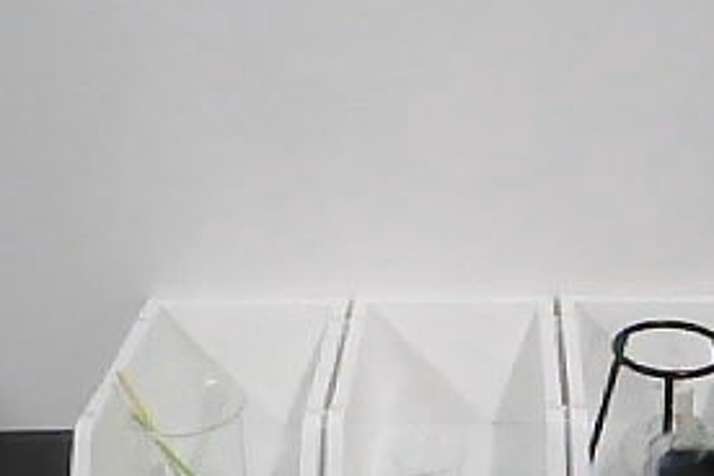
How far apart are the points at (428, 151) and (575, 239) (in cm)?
13.1
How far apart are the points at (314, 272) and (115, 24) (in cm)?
22.8
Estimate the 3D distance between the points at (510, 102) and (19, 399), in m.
0.463
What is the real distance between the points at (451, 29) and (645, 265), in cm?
23.3
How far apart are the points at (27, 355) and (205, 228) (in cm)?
18.9
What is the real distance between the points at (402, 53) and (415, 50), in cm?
1.0
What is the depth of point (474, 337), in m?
0.991
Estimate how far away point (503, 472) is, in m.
0.964
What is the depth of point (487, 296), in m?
0.987
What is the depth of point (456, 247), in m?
0.973
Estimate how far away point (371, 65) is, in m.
0.912
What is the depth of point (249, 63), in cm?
90.9
